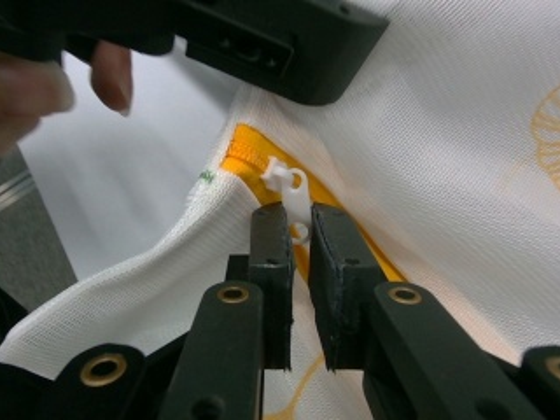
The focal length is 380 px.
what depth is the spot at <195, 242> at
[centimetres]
Roughly 10.5 cm from the viewpoint.
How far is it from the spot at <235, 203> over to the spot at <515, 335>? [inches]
Around 3.7 in, point to point.
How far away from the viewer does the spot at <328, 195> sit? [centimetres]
The depth is 12.9 cm.
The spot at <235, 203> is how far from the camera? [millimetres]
The spot at <235, 203> sits about 104 mm away.
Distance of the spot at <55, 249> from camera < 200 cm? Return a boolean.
true
